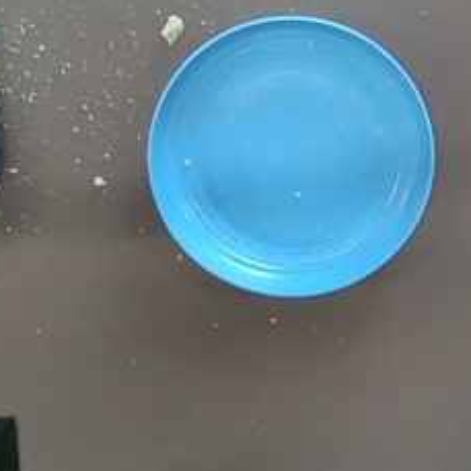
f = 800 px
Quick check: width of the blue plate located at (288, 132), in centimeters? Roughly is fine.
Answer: 20 cm
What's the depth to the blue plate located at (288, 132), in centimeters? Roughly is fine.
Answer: 56 cm
